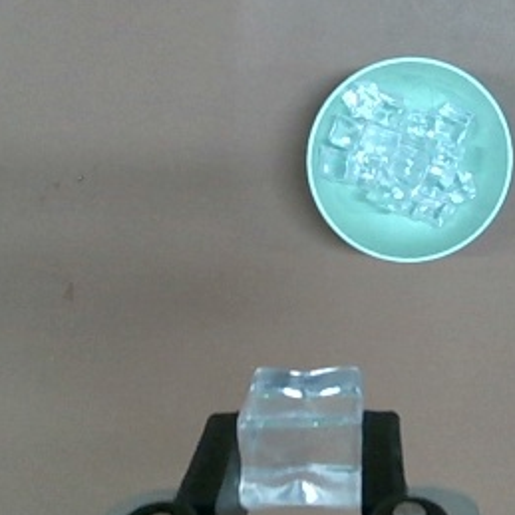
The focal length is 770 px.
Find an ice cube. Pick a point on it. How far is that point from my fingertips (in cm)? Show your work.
Where the fingertips would meet: pixel (301, 454), depth ~ 16.4 cm
Ice cube: pixel (303, 436), depth ~ 14.4 cm
Forward = object depth - fingertip depth = 14.4 - 16.4 = -2.0 cm
Right of the fingertips ~ 0.2 cm
Down from the fingertips ~ -1.0 cm
Total distance = sqrt(forward**2 + right**2 + down**2) = sqrt((-2.0)**2 + 0.2**2 + (-1.0)**2) = 2.2 cm
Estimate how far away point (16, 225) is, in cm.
55.1
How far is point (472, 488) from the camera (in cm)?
59.4
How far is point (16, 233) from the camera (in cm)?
55.2
